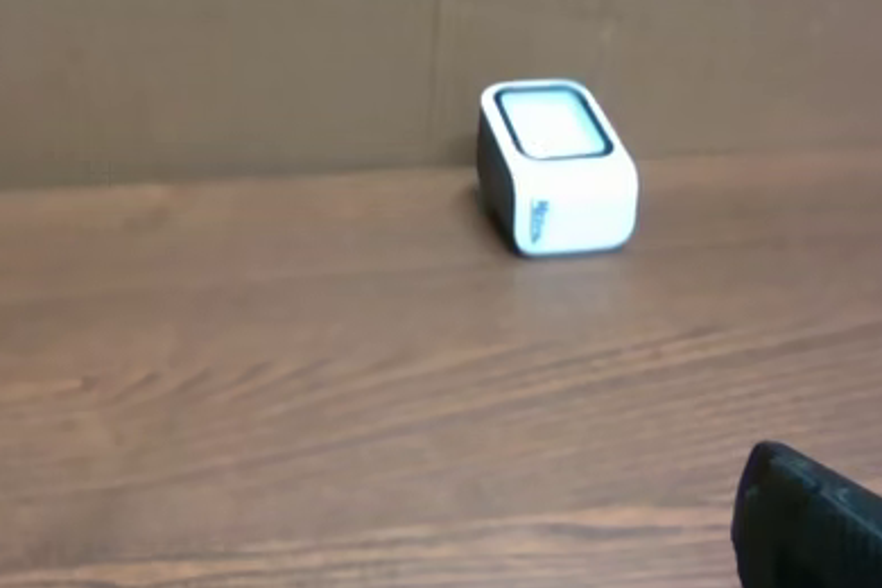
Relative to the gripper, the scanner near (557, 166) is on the right.
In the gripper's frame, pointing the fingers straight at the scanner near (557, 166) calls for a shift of 0.15 m to the right and 0.11 m down.
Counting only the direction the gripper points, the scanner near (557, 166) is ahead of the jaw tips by 0.40 m.
